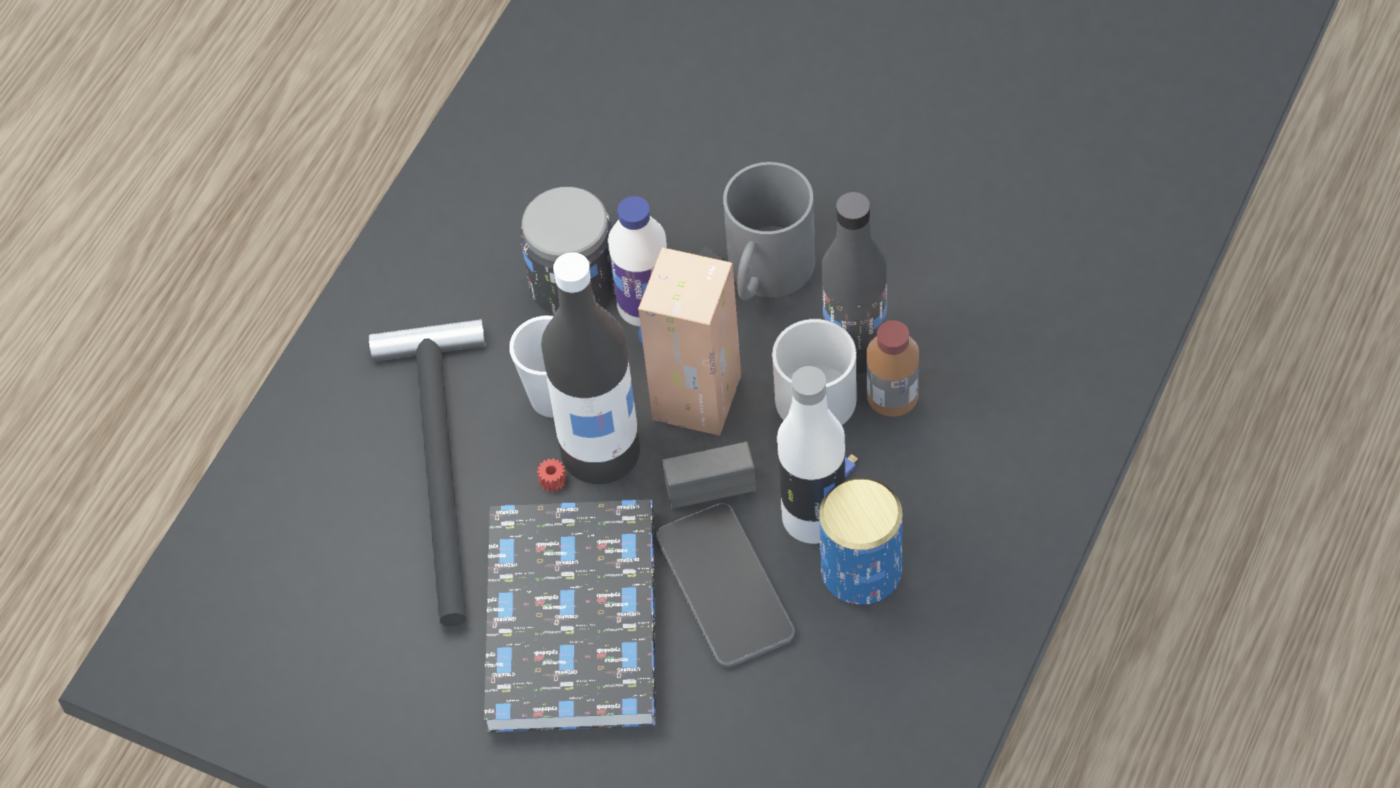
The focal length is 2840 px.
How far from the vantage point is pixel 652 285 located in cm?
257.7

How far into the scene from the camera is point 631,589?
8.510ft

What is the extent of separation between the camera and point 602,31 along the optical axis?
2.990 m

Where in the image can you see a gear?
(551, 475)

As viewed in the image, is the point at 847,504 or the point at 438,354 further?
the point at 438,354

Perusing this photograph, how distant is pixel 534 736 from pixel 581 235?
490mm

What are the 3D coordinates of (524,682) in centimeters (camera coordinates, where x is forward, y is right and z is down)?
(254.8, -15.8, 25.9)

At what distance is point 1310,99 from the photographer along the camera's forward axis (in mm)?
3649

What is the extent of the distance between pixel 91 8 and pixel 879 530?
1776 mm

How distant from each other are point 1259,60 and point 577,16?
0.713 m

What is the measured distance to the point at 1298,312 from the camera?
347.1 cm

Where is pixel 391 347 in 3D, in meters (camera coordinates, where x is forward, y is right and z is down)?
(2.757, -0.300, -0.045)

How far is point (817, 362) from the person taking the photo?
2.737m

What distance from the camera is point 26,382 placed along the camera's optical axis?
3.517 metres

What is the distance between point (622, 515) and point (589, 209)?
0.307 m

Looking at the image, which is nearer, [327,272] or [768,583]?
[768,583]

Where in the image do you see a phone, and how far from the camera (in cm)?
[725,585], 261.0 cm

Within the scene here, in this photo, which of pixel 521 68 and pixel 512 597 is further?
pixel 521 68

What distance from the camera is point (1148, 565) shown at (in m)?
3.291
